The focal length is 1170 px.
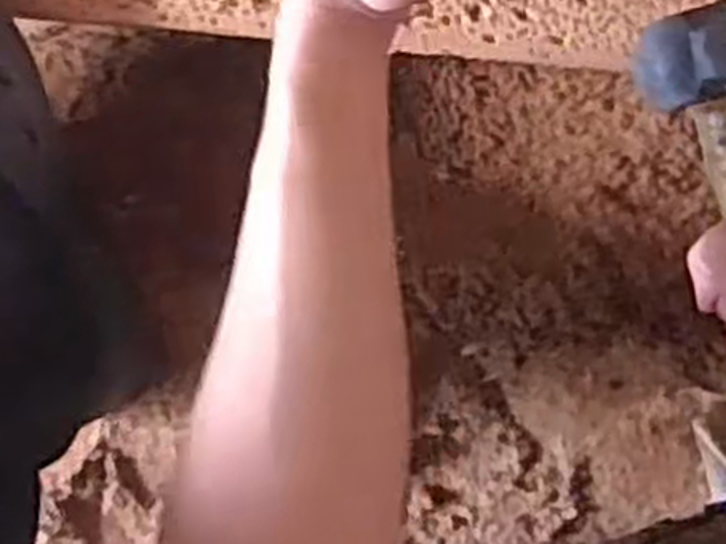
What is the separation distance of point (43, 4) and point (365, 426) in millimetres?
299

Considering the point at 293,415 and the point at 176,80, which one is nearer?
the point at 293,415

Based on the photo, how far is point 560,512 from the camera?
0.69 metres

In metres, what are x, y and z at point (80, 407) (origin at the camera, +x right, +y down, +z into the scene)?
(-0.136, 0.064, 0.590)

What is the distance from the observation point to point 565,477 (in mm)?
688

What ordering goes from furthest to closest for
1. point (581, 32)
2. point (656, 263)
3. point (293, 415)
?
1. point (656, 263)
2. point (581, 32)
3. point (293, 415)

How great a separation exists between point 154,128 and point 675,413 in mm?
337

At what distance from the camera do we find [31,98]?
0.58 m

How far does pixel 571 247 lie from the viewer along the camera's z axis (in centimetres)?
62.8

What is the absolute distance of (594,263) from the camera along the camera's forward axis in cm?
63.0

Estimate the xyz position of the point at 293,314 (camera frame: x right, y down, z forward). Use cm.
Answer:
(-2.2, 1.3, 38.3)

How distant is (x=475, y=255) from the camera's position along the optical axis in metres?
0.65

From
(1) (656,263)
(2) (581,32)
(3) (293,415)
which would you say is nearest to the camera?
(3) (293,415)

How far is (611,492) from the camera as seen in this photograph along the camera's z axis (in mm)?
690

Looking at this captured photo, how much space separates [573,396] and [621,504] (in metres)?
0.07

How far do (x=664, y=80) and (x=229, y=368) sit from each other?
0.26 meters

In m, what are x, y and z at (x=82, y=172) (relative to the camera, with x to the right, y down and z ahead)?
(-0.142, -0.052, 0.606)

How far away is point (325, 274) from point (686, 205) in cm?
29.4

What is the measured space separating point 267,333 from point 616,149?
1.023ft

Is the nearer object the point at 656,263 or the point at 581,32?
the point at 581,32

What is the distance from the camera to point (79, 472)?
2.240 feet

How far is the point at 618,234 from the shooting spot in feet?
2.05

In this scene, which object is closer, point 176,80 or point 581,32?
point 581,32
